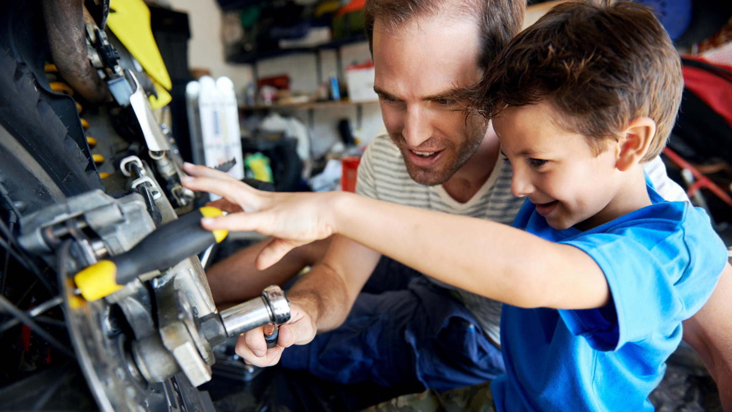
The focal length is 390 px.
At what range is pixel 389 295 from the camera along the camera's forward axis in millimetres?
1192

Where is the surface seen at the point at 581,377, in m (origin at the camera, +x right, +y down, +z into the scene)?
(0.34, 0.27, 0.61)

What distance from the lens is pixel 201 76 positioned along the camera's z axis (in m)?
2.64

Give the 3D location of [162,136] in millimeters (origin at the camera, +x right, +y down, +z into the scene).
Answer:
(-436, -148, 839)

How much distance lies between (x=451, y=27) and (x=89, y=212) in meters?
0.64

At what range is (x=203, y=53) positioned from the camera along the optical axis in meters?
3.28

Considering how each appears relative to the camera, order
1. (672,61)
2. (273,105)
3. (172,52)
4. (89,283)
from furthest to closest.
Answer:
(273,105), (172,52), (672,61), (89,283)

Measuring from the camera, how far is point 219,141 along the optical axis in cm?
216

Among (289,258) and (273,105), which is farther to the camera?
(273,105)

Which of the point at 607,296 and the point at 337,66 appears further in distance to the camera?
the point at 337,66

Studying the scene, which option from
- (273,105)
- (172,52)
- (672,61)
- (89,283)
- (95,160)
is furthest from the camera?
(273,105)

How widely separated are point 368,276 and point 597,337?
62 centimetres

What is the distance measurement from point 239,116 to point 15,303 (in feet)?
10.2

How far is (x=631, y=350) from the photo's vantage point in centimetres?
63

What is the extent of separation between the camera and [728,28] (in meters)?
1.83

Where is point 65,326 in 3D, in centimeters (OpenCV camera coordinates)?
(-32, 13, 41)

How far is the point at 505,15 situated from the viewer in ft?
2.56

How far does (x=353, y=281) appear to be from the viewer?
1011 mm

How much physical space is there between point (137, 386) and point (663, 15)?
2439 mm

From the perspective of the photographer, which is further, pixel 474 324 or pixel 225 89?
pixel 225 89

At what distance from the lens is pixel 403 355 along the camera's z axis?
3.29 ft

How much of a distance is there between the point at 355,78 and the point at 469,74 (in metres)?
2.05

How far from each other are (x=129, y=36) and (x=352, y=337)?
895 millimetres
